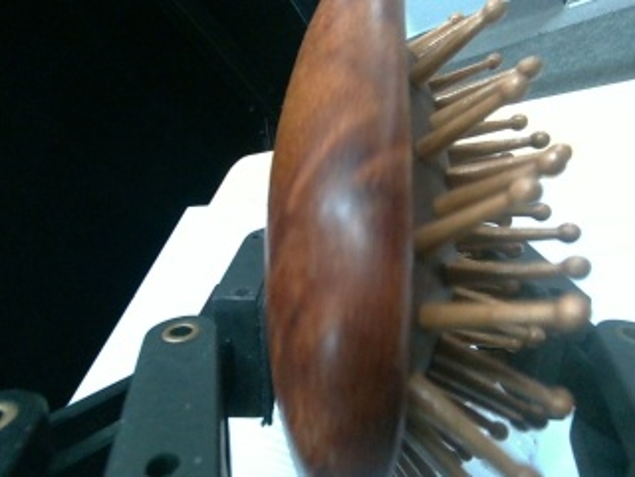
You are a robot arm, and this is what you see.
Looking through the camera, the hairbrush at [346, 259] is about 5.6 cm away.
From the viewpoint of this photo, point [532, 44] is 129.5 cm away.
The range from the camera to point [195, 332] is 7.5 cm.
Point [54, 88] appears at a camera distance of 103.5 cm.
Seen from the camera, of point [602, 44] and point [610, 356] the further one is point [602, 44].
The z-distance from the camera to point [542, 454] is 18.2 cm.
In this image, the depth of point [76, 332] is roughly 111.5 cm.
